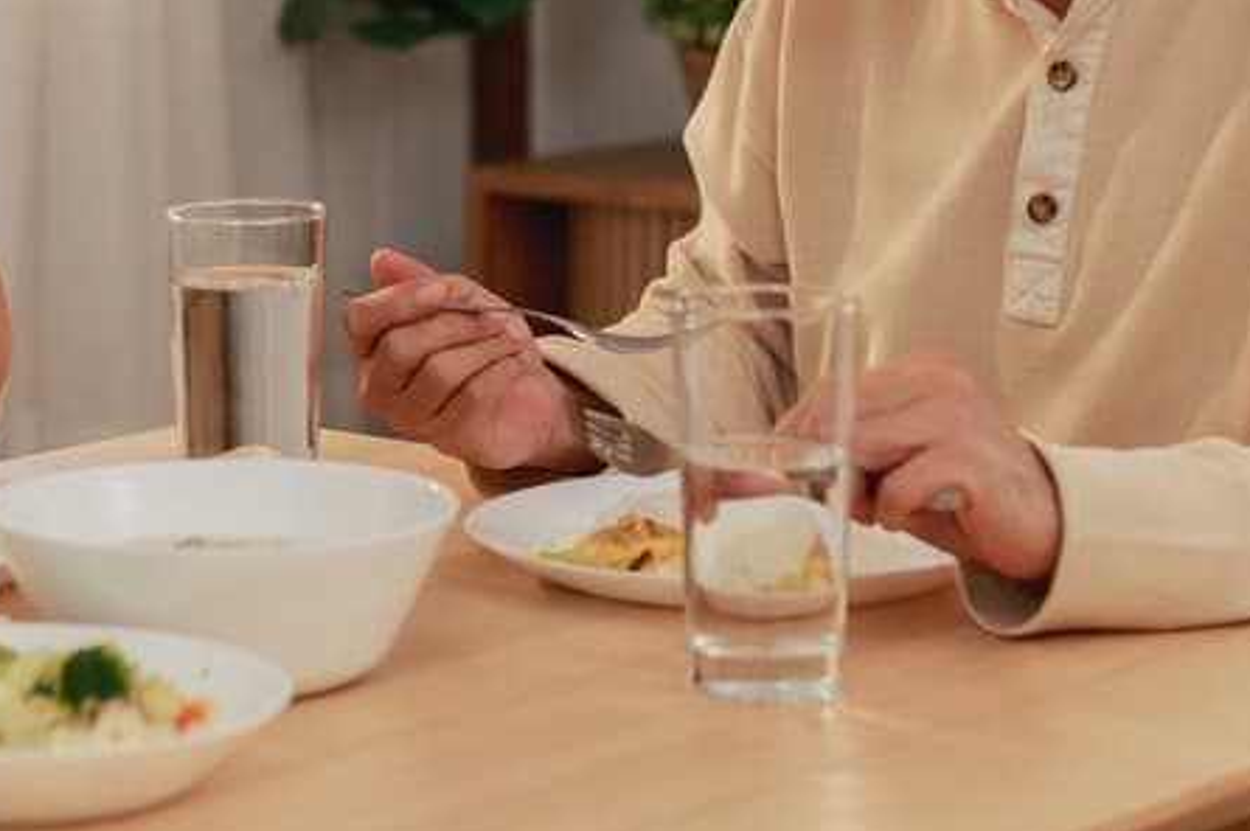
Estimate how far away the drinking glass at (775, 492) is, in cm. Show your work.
Edges: (765, 285), (765, 698)
Physical size ≈ 18.4 cm
Size in pixels = 698 - 285 = 413 px
Focal length ≈ 3470 px
Distance = focal length · physical size / size in pixels = 3470 · 18.4 / 413 = 154.6 cm
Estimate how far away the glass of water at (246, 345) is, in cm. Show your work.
Edges: (245, 199), (245, 450)
Physical size ≈ 13.4 cm
Size in pixels = 450 - 199 = 251 px
Distance = focal length · physical size / size in pixels = 3470 · 13.4 / 251 = 185.3 cm
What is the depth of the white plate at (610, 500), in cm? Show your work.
Edges: (481, 548), (921, 542)
Physical size ≈ 23.4 cm
Size in pixels = √((921 - 481)² + (548 - 542)²) = 440 px
Distance = focal length · physical size / size in pixels = 3470 · 23.4 / 440 = 184.5 cm
